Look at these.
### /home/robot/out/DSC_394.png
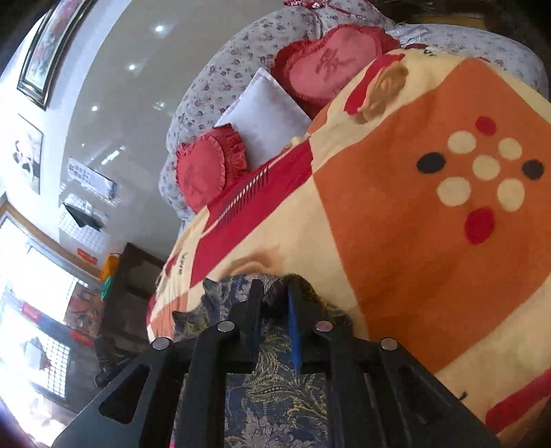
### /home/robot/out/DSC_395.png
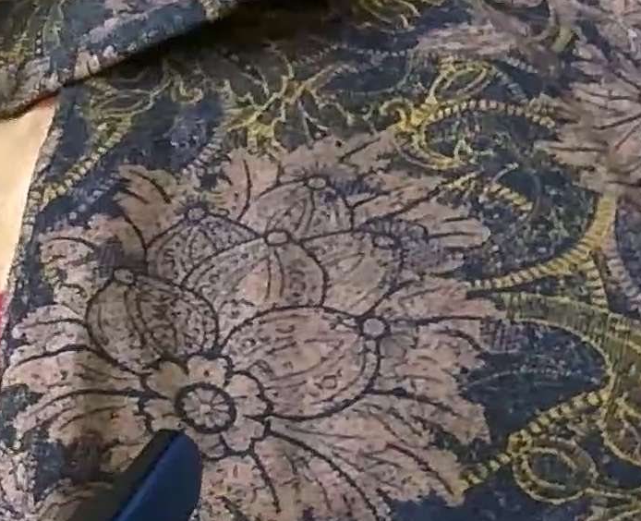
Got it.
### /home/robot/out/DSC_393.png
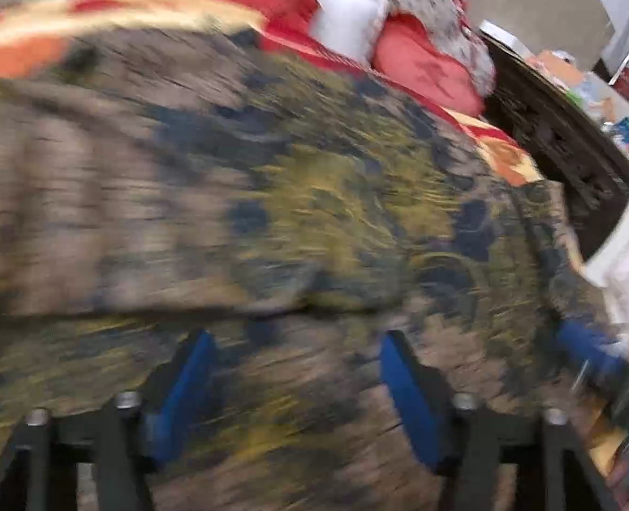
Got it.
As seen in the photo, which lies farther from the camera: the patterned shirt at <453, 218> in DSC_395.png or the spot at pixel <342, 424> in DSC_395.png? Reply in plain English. Of the patterned shirt at <453, 218> in DSC_395.png and the spot at pixel <342, 424> in DSC_395.png, the more remote from the camera is the patterned shirt at <453, 218> in DSC_395.png.
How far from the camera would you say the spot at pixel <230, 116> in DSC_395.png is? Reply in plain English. From the lens, the spot at pixel <230, 116> in DSC_395.png is about 19.5 cm away.
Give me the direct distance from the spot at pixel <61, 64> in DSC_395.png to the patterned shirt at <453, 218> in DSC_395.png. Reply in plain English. Taking depth into account, the spot at pixel <61, 64> in DSC_395.png and the patterned shirt at <453, 218> in DSC_395.png are 16.8 cm apart.
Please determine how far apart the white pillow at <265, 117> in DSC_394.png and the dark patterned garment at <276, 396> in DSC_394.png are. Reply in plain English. The straight-line distance between the white pillow at <265, 117> in DSC_394.png and the dark patterned garment at <276, 396> in DSC_394.png is 68.5 cm.
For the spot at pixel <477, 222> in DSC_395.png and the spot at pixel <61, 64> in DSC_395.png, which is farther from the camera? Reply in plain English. Of the spot at pixel <477, 222> in DSC_395.png and the spot at pixel <61, 64> in DSC_395.png, the one sitting further away is the spot at pixel <61, 64> in DSC_395.png.
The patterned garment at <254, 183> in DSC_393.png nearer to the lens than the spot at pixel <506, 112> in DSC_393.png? Yes.
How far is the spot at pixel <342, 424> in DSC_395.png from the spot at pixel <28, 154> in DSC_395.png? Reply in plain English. The straight-line distance between the spot at pixel <342, 424> in DSC_395.png and the spot at pixel <28, 154> in DSC_395.png is 15.7 cm.
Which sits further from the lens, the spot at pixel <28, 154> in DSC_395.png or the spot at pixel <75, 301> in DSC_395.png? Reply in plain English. Of the pair the spot at pixel <75, 301> in DSC_395.png and the spot at pixel <28, 154> in DSC_395.png, the one farther out is the spot at pixel <28, 154> in DSC_395.png.
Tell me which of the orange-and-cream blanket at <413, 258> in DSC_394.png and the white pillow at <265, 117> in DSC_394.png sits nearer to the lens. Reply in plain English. From the camera's viewpoint, the closer of the orange-and-cream blanket at <413, 258> in DSC_394.png and the white pillow at <265, 117> in DSC_394.png is the orange-and-cream blanket.
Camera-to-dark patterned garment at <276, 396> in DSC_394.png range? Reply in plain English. Along the camera's viewing axis, the dark patterned garment at <276, 396> in DSC_394.png is 15.4 cm out.
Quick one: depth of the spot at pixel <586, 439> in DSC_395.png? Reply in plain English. The camera is separated from the spot at pixel <586, 439> in DSC_395.png by 12.6 cm.
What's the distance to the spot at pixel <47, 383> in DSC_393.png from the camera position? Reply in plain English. The distance between the lens and the spot at pixel <47, 383> in DSC_393.png is 8.6 cm.
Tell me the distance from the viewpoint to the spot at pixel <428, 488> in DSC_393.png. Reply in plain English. The estimated depth of the spot at pixel <428, 488> in DSC_393.png from the camera is 12.0 cm.
